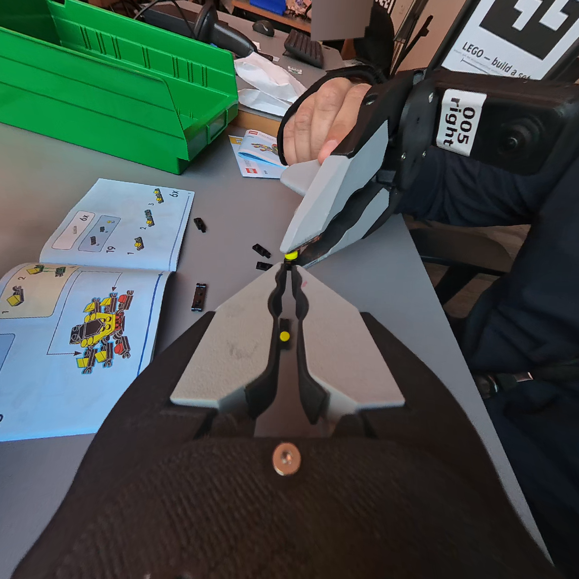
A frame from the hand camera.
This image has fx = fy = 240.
camera-to-spot at pixel (x=52, y=26) distance (metres) = 0.366
front-most of the spot at pixel (x=516, y=202), the spot at pixel (x=147, y=515) = spot at pixel (x=147, y=515)
camera range to the spot at pixel (x=521, y=408) (metres) = 0.259
